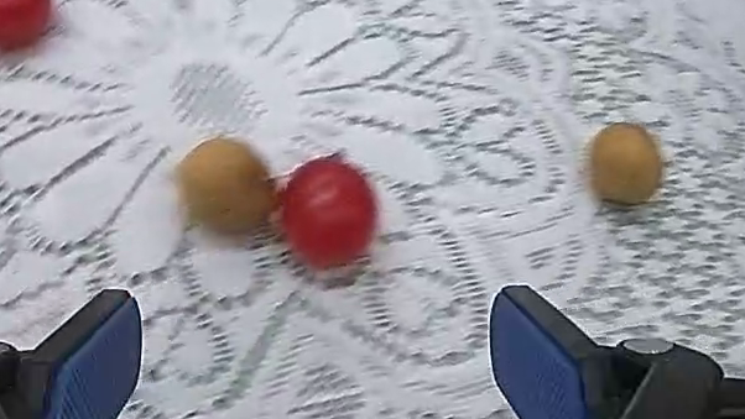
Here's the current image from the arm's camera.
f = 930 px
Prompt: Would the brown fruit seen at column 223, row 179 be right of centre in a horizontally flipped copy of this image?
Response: Yes

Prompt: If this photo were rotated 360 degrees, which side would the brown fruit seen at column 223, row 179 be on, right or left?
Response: Left

